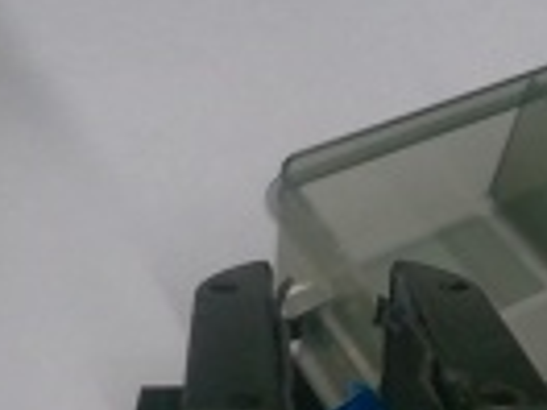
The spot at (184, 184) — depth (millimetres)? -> 230mm
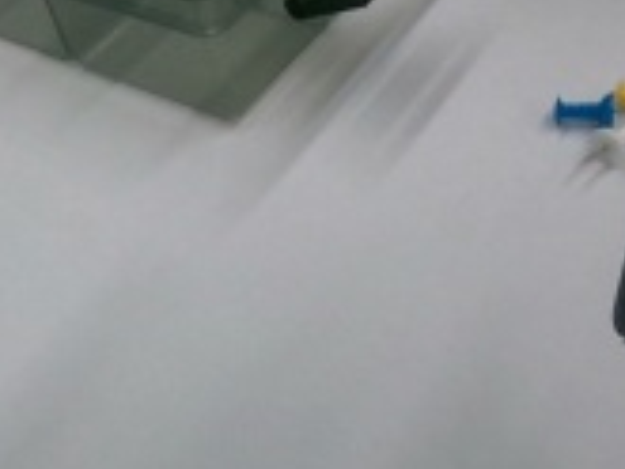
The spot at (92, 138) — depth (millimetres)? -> 228mm
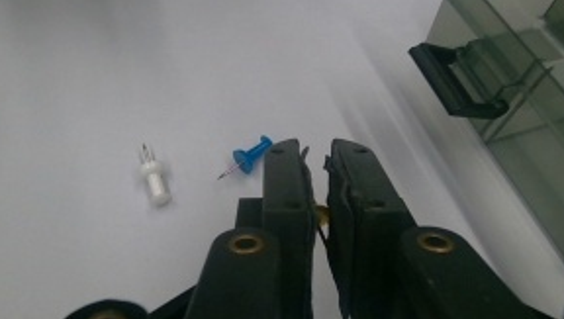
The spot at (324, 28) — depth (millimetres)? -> 185mm
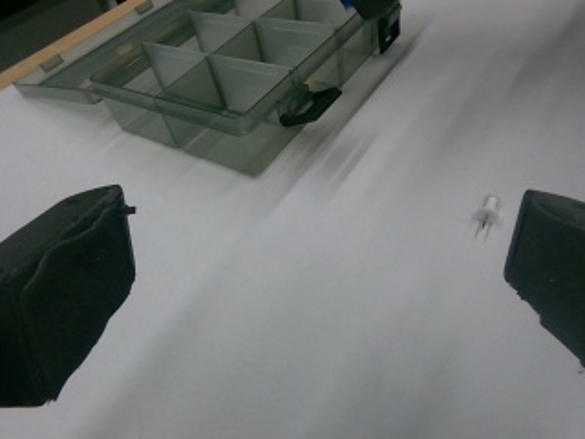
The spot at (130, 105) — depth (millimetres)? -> 236mm
